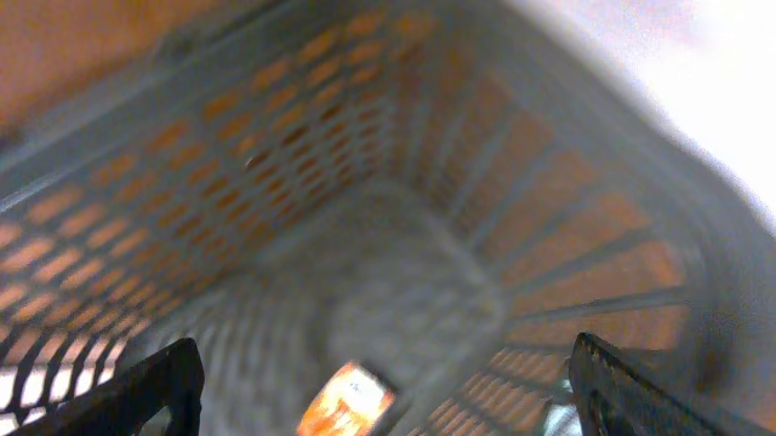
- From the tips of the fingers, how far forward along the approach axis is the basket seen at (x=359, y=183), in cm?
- 35.1 centimetres.
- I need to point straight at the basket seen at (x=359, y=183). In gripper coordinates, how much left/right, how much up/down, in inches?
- Left by 1.3 inches, down by 3.5 inches.
